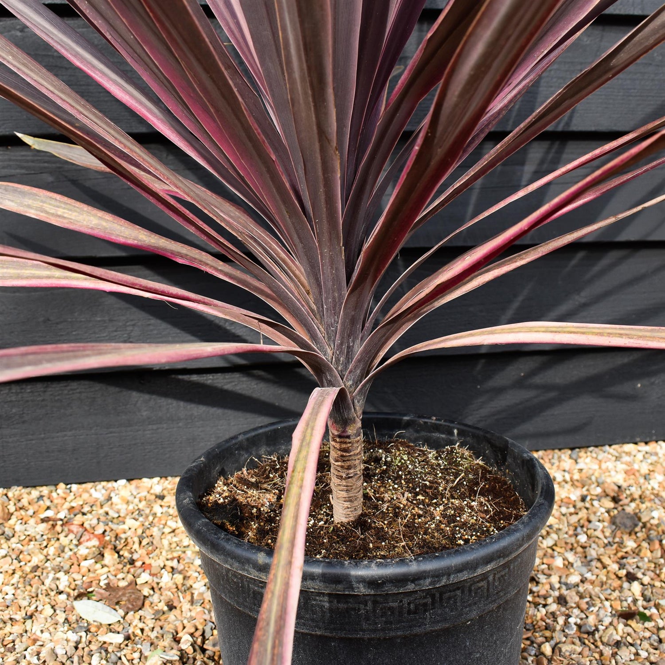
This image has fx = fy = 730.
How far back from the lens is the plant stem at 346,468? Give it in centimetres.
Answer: 63.0
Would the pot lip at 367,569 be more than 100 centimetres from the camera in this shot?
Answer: No.
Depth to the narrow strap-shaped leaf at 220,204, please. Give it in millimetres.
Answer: 638
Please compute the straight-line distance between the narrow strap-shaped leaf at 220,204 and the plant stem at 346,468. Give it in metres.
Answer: 0.253
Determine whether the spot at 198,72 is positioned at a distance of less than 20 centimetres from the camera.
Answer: No.
